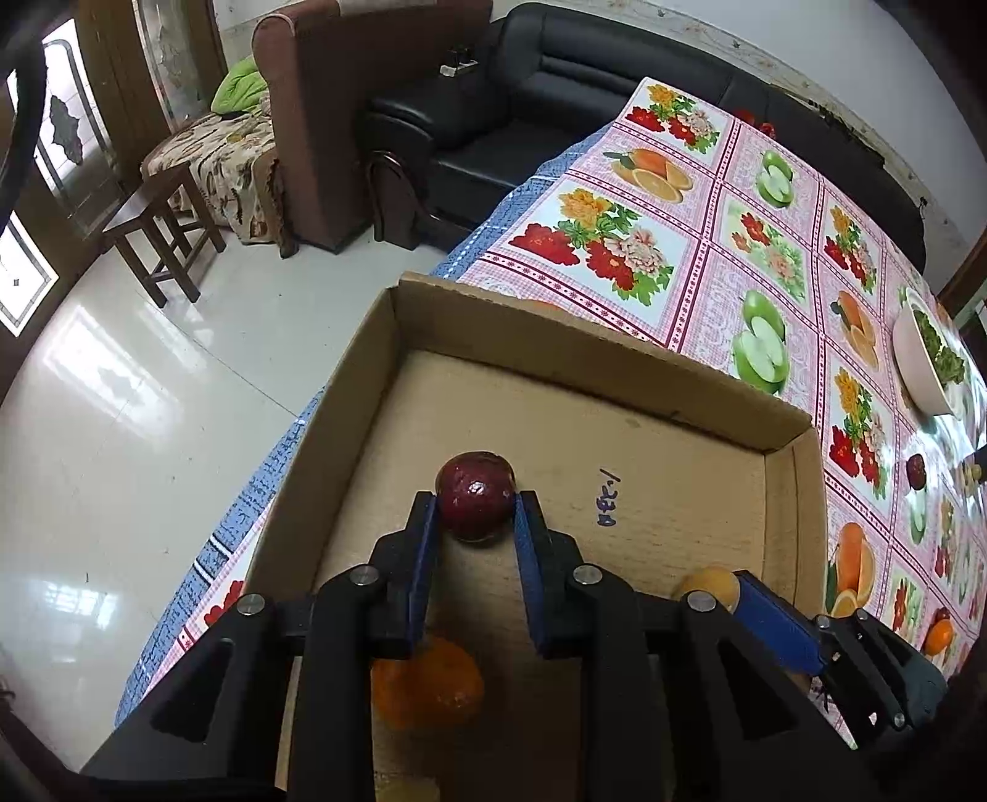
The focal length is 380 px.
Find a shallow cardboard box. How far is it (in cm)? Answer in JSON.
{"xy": [556, 334], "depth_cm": 13.7}
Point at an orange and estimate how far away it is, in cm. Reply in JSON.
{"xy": [425, 685], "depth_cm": 8.2}
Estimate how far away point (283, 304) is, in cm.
117.8
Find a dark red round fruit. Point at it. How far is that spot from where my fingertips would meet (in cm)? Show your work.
Where the fingertips would meet: at (474, 504), depth ≈ 13.1 cm
Dark red round fruit: at (474, 512), depth ≈ 11.1 cm
Forward = object depth - fingertip depth = 11.1 - 13.1 = -2.0 cm
Right of the fingertips ≈ 0.0 cm
Down from the fingertips ≈ -0.2 cm
Total distance = sqrt(forward^2 + right^2 + down^2) = sqrt((-2.0)^2 + 0.0^2 + (-0.2)^2) = 2.0 cm
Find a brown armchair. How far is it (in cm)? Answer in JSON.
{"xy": [345, 92], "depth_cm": 77.1}
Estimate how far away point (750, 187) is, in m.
0.253
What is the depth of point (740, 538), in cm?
13.5
